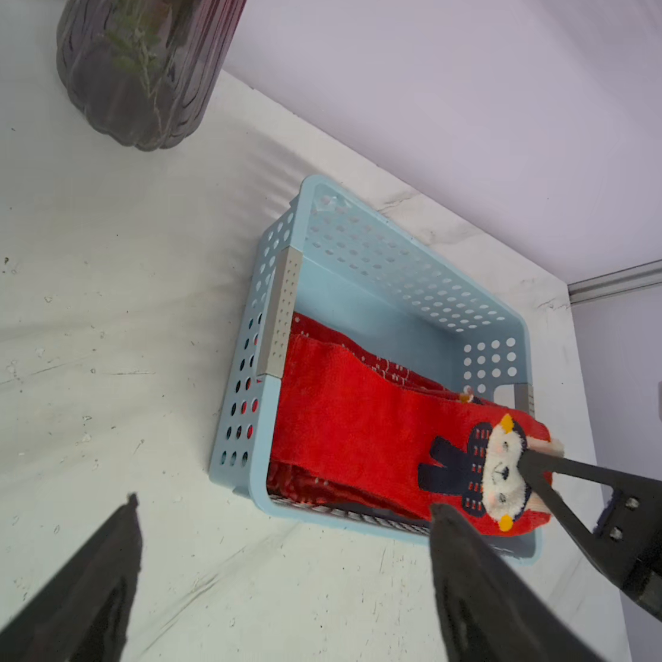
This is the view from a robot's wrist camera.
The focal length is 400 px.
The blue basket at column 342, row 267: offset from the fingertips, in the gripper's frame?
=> Right 1.8 inches, then down 2.2 inches, then forward 11.3 inches
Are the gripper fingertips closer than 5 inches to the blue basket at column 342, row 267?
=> No
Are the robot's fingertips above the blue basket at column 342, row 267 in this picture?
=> No
